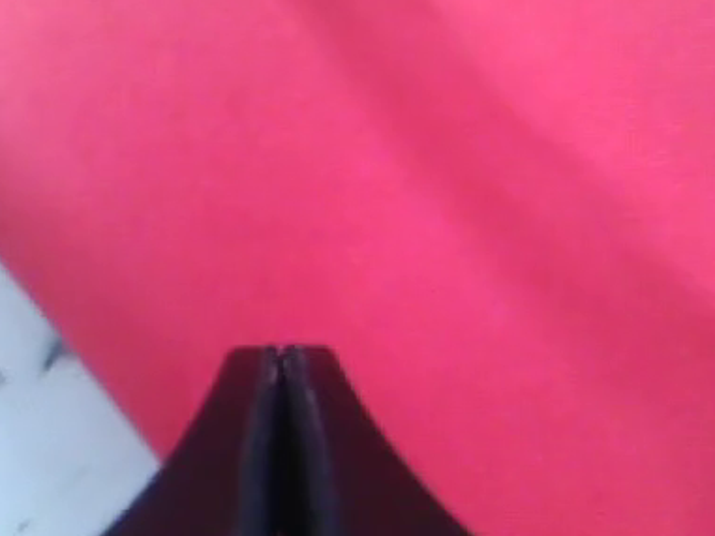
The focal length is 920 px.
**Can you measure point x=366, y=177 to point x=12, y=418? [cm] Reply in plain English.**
Straight line: 8.4 cm.

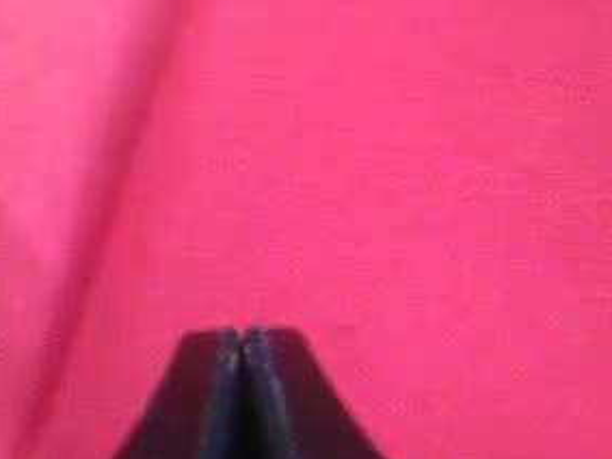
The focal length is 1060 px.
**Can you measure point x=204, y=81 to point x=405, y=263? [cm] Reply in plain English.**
Straight line: 4.9 cm.

